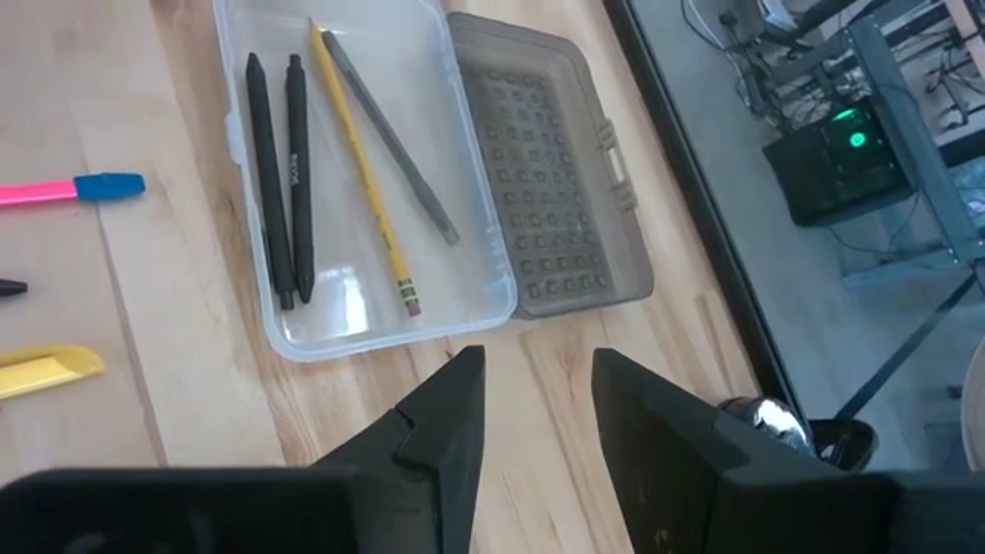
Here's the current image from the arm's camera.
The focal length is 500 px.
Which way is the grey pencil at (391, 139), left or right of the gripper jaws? left
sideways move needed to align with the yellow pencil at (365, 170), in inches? left by 3.4 in
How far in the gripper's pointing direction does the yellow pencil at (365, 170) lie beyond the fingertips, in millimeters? 197 mm
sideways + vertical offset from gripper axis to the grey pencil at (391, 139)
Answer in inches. left by 2.9 in and up by 1.1 in
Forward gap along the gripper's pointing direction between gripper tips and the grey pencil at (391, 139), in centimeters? 22.0 cm
